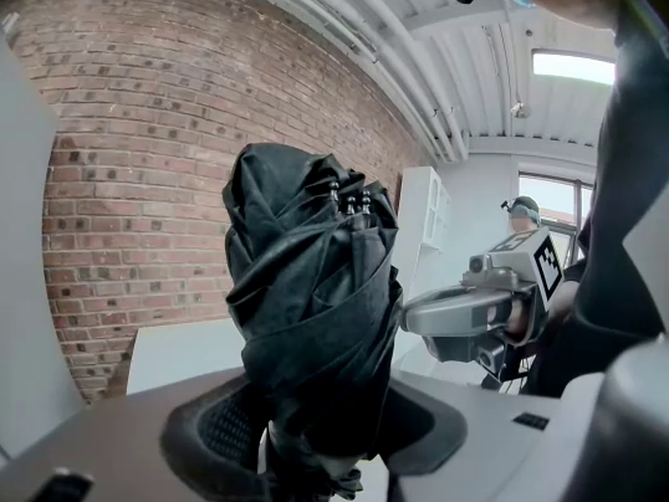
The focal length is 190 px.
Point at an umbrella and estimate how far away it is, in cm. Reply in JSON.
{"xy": [312, 301], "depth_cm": 7.3}
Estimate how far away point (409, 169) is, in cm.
149.9
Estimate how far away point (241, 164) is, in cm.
7.6
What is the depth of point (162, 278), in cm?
60.6
